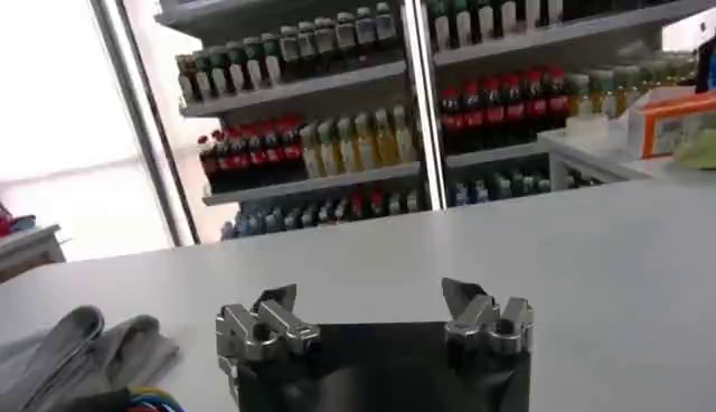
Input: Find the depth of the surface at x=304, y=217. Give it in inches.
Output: 59.0 in
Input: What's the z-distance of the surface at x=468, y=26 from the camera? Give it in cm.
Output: 125.1 cm
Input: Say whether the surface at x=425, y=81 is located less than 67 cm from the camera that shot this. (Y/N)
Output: N
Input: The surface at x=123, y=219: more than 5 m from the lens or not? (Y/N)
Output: N
